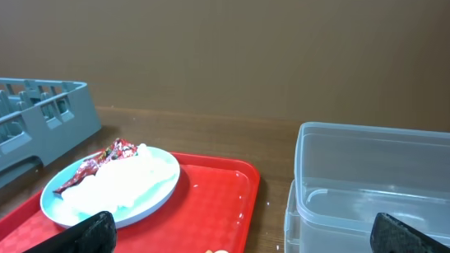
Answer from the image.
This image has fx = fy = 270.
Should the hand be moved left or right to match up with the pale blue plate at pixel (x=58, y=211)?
left
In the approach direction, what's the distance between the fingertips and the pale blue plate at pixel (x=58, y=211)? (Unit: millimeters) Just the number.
194
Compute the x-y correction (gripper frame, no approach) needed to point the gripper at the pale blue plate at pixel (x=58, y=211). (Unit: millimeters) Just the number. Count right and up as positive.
(-242, -172)
